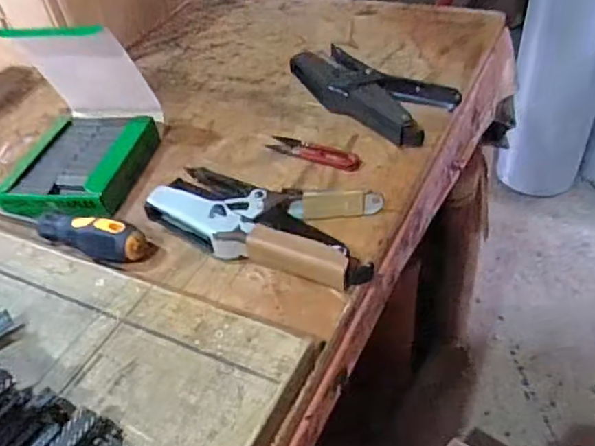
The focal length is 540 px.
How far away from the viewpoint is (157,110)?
56.3cm

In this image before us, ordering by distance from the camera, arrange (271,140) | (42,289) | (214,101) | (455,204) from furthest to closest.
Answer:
(455,204) → (214,101) → (271,140) → (42,289)

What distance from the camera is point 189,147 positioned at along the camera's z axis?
1.825 feet

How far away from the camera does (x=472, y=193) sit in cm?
88.3

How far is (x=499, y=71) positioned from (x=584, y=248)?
94.9 centimetres

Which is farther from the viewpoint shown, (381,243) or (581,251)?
(581,251)

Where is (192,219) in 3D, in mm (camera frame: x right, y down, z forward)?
(-82, -2, 421)

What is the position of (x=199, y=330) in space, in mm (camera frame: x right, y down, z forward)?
(-63, 70, 350)

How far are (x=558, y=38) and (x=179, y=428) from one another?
1462mm

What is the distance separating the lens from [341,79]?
1.837 ft

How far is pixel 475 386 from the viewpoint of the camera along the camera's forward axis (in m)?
1.158

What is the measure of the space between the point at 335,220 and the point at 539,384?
3.112 ft

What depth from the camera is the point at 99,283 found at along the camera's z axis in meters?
0.394

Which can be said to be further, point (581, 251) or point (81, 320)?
point (581, 251)

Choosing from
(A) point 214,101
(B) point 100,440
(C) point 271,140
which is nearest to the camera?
(B) point 100,440

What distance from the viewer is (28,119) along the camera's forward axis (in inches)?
25.41

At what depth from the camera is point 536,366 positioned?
1200mm

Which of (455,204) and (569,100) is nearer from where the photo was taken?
(455,204)

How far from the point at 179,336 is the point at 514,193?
4.741ft

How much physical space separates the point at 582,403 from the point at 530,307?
0.828 ft

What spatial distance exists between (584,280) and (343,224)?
115.1 centimetres

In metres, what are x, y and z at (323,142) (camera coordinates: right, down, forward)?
(0.025, -0.079, 0.528)

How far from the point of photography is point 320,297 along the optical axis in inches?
15.22
